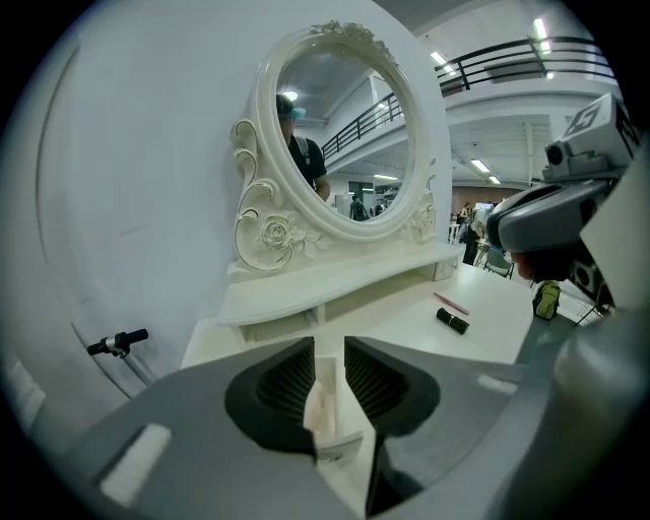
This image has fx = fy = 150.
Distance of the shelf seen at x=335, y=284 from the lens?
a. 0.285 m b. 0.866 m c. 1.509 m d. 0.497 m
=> a
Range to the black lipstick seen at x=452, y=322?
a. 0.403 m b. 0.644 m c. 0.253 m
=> c
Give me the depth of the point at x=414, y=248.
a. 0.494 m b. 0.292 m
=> a
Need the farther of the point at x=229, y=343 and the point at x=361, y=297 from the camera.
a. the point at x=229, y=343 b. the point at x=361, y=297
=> b
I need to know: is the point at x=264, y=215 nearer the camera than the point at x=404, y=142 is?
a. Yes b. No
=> a
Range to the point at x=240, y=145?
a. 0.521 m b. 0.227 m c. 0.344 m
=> b
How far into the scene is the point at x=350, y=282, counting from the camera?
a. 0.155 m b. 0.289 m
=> b
